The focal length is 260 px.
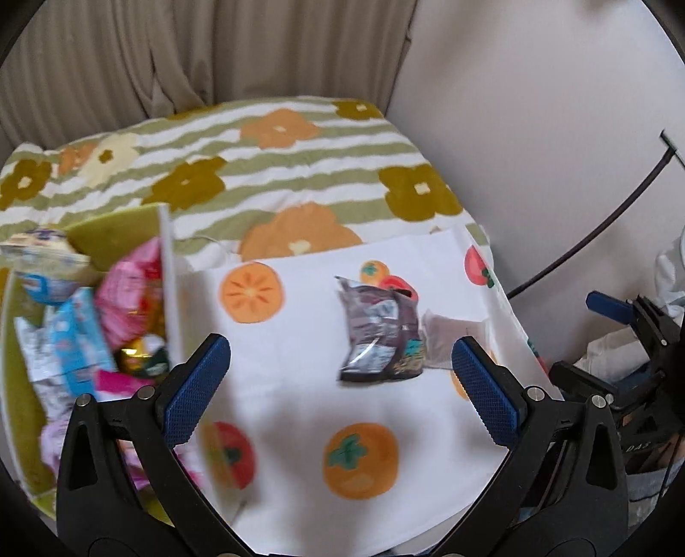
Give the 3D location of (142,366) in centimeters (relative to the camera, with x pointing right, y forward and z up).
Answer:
(-21.4, 20.6, -10.9)

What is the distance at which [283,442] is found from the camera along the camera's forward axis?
26.1 cm

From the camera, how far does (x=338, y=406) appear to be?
30.0 centimetres

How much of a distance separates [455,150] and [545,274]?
67.2cm

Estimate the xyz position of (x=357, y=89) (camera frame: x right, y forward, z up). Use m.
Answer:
(0.085, 1.260, 0.992)

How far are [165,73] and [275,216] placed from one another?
0.893 meters

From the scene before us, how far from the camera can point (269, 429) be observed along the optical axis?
0.879 feet

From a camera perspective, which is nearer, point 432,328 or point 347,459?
point 347,459

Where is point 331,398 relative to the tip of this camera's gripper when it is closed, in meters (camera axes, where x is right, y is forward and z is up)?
(-0.014, 0.174, -0.136)

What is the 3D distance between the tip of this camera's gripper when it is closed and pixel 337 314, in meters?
0.245

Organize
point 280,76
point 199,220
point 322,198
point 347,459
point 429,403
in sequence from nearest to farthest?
point 347,459
point 429,403
point 199,220
point 322,198
point 280,76

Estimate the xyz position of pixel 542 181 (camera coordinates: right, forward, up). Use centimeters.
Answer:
(67.0, 66.1, 27.5)

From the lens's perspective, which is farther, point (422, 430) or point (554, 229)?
point (554, 229)

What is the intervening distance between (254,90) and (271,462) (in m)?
1.422

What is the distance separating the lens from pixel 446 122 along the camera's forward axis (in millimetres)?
1009

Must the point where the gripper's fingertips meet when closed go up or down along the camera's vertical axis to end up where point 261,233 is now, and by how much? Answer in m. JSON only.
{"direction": "up", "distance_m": 0.115}

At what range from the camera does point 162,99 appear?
32.34 inches

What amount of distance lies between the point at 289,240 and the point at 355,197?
25.9 cm

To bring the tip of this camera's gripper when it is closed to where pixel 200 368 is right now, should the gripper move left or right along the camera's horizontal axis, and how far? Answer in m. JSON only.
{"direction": "left", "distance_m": 0.049}

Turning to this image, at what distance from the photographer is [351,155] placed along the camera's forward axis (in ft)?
3.046

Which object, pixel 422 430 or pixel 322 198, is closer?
pixel 422 430

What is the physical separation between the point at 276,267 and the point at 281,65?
1.187 m

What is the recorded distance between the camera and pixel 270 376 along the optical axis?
1.006 ft

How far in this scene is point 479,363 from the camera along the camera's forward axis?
0.272 feet

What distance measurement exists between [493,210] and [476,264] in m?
0.615

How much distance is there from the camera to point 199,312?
1.072 ft

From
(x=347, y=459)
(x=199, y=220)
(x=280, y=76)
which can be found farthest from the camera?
(x=280, y=76)
